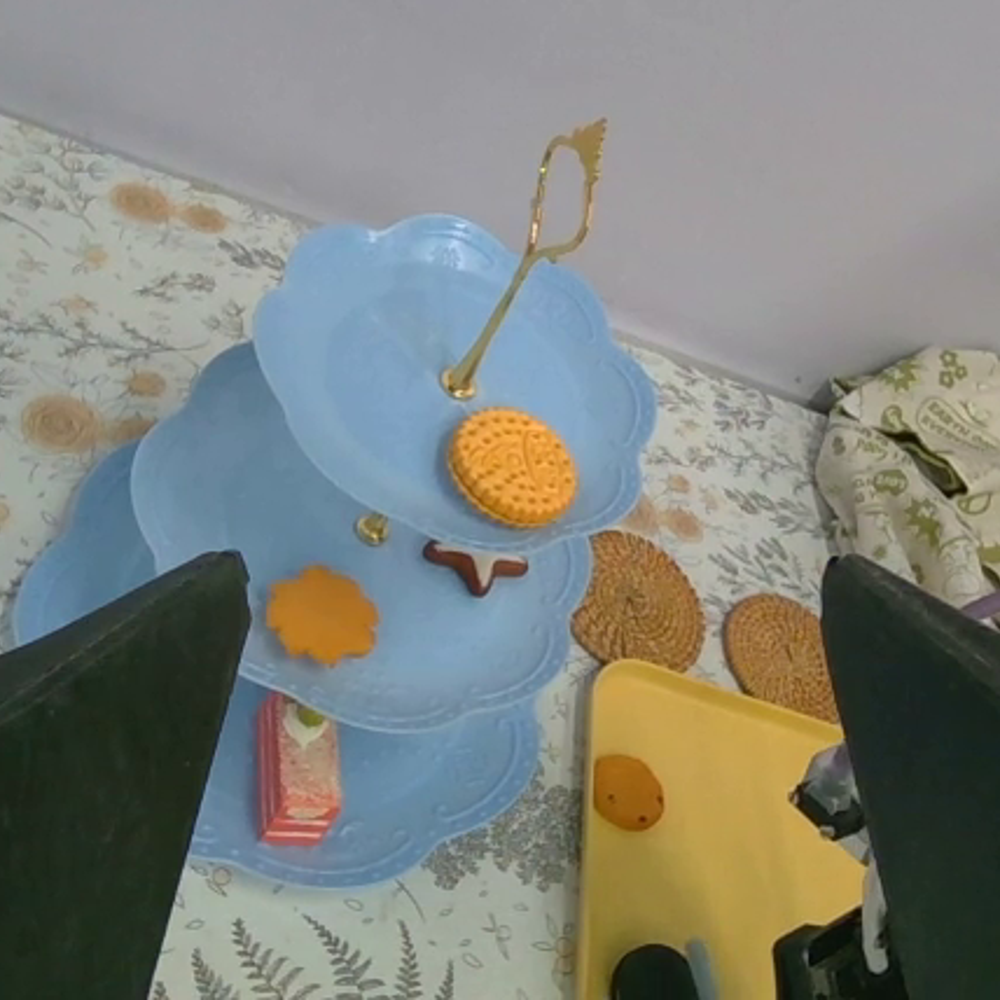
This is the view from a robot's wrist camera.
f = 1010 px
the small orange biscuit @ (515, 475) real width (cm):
4.7
